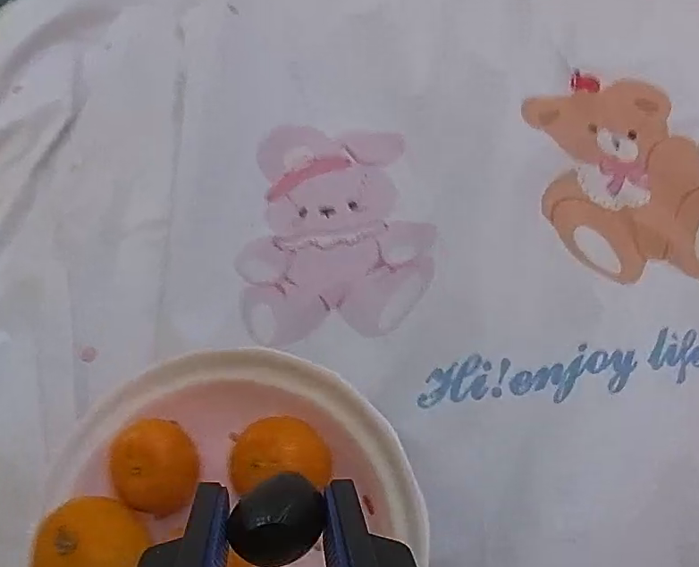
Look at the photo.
Q: Which is further off, the spot at (197,342) or the plate near (391,444)? Reply in plain English.
A: The spot at (197,342) is further away.
Q: Is the spot at (533,210) further back in the scene than the spot at (623,480)? Yes or no?
A: Yes
Q: distance camera the spot at (262,347)
Round it. Reply in plain English.
A: Estimated at 0.25m.
Q: Next: the spot at (448,265) or the spot at (522,491), which is closer to the camera? Reply in plain English.
A: The spot at (522,491), by the look of it.
Q: Work out how far the spot at (417,237) is from the camera's viewpoint. Round it. Reply in plain English.
A: About 0.28m from the camera.
